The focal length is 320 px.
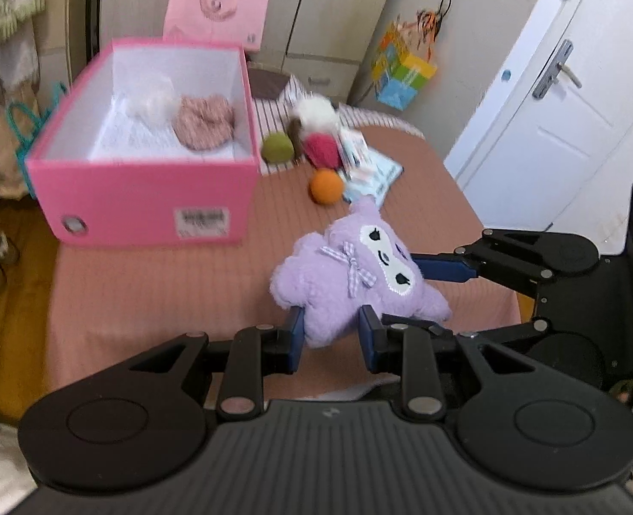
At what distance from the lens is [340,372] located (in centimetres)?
27.1

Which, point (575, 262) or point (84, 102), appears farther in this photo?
point (84, 102)

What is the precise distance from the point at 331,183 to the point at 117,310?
0.27 m

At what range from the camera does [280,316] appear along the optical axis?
0.29 m

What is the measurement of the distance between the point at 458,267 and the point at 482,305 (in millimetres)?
215

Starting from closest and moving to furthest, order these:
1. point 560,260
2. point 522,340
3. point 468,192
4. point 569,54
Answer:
point 522,340, point 560,260, point 569,54, point 468,192

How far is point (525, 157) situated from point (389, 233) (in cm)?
99.5

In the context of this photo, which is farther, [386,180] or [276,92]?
[276,92]

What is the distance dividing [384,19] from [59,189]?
50.65 inches

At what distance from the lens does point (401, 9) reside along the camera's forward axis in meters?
0.90

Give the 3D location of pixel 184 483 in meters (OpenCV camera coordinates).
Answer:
(-0.022, 0.038, 0.040)

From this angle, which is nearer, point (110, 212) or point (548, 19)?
point (110, 212)

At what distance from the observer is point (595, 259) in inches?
5.52

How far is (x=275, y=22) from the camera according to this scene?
897mm

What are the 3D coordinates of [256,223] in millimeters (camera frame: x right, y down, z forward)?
(-65, -36, 341)

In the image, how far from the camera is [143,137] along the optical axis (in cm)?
36.3

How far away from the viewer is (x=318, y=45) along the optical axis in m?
1.04

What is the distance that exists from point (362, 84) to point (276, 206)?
1.13 meters

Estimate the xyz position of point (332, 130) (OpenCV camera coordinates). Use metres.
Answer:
(0.022, -0.178, 0.423)

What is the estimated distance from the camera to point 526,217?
1201 millimetres

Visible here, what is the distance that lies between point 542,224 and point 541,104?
793 mm

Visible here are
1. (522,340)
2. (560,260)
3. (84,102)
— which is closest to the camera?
(522,340)

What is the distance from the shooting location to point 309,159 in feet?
1.42
